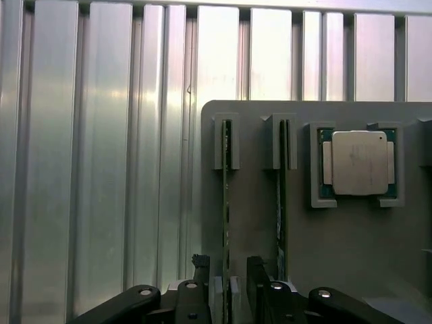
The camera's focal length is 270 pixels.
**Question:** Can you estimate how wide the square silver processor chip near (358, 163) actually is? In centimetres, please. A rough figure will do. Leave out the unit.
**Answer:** 4

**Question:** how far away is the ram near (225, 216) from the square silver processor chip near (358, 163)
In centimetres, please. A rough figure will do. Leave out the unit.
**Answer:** 10

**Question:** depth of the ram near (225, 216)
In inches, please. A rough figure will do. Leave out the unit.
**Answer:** 7

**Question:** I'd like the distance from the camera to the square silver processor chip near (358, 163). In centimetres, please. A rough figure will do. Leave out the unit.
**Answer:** 18

